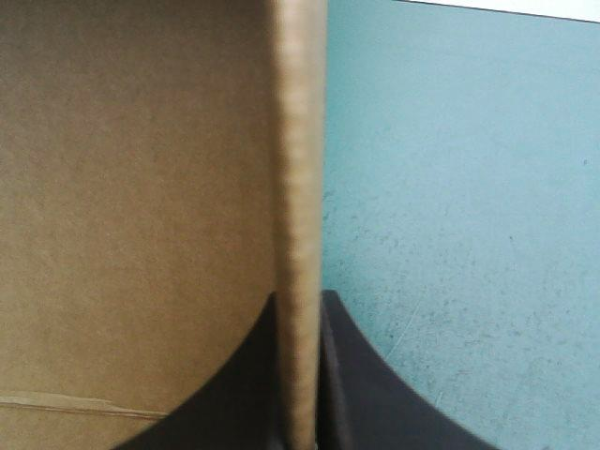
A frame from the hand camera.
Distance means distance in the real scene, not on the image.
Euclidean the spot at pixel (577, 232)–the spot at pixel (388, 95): 7.4in
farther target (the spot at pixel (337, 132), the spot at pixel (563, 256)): The spot at pixel (337, 132)
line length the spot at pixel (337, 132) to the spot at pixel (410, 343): 7.3in
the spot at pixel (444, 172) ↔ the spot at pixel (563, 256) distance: 4.2in
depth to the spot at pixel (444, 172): 15.1in
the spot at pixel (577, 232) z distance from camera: 13.8in
